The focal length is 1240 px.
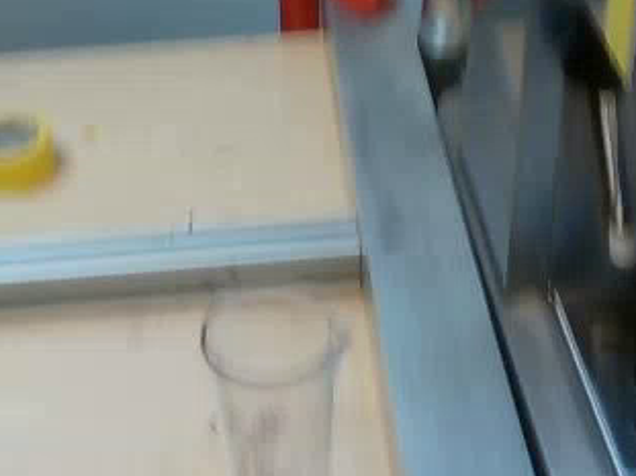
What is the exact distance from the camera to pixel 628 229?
21.59 inches

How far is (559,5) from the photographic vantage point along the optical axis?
0.494 meters

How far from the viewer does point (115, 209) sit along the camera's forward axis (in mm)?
732

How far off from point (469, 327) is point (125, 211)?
253mm

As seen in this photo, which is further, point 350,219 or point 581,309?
point 350,219

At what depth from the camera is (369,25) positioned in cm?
78.8

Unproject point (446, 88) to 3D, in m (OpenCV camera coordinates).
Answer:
(0.075, -0.088, 0.741)

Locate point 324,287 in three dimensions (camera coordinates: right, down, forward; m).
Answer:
(0.003, 0.026, 0.666)

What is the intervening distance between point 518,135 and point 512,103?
0.058 feet

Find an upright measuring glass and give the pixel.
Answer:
(270, 427)

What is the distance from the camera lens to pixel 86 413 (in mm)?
601

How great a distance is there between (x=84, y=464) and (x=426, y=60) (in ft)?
1.090

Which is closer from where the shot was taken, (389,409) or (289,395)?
(289,395)

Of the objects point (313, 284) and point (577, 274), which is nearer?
point (577, 274)

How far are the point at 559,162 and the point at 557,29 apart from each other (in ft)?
0.206

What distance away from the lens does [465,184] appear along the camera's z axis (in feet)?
2.126

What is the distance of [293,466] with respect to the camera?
0.489m

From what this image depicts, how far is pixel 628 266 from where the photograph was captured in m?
0.565
